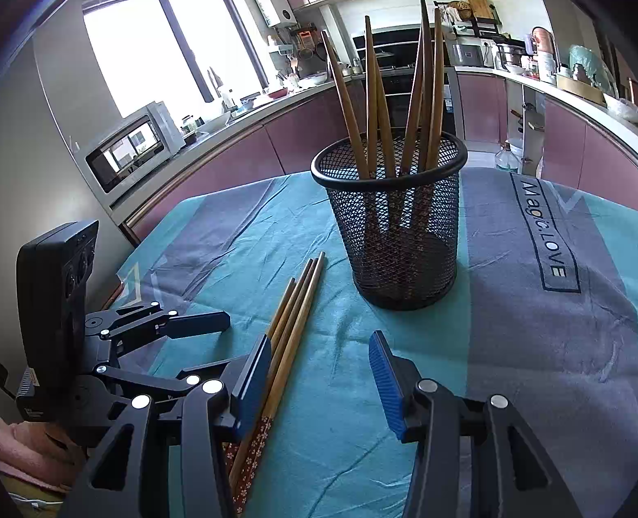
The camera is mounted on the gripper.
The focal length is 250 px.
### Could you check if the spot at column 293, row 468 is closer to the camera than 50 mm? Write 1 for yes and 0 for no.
0

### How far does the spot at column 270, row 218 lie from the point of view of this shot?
approx. 307 mm

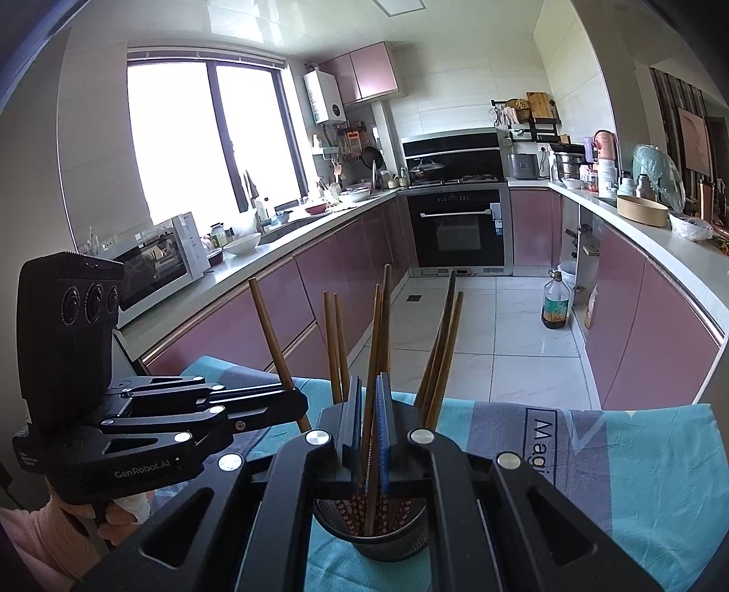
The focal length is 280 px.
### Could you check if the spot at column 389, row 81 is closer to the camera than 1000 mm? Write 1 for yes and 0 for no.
0

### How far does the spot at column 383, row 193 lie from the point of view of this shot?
approx. 2115 mm

